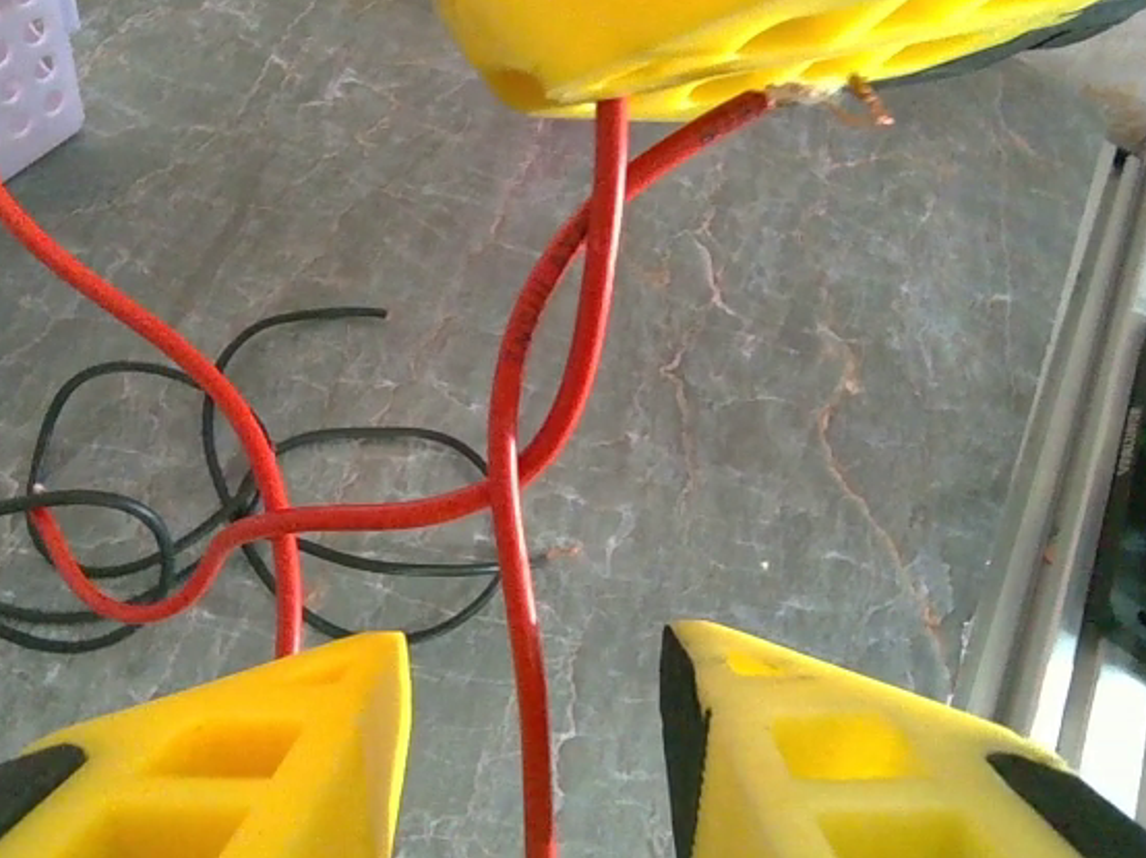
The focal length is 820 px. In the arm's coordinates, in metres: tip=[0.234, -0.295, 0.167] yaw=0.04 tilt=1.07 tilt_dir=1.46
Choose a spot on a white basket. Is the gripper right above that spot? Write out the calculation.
White basket: at (15, 60)
Spot straight below the gripper: (384, 811)
Gap right in the picture ~ -0.144 m
Gap up in the picture ~ 0.202 m
Picture right, in the arm's axes = (cos(yaw), sin(yaw)) = (cos(0.04), sin(0.04)) = (0.999, 0.040)
Picture up, in the arm's axes = (-sin(yaw), cos(yaw)) = (-0.040, 0.999)
Move = gap right * picture right + gap up * picture up = -0.144 * (0.999, 0.040) + 0.202 * (-0.040, 0.999) = (-0.152, 0.196) m
Goal = tip + move = (0.234, -0.295) + (-0.152, 0.196) = (0.082, -0.099) m
Distance to move = sqrt((-0.152)**2 + 0.196**2) = 0.248 m
Lined up (within 0.02 m)? 0.248 >= 0.02, so no
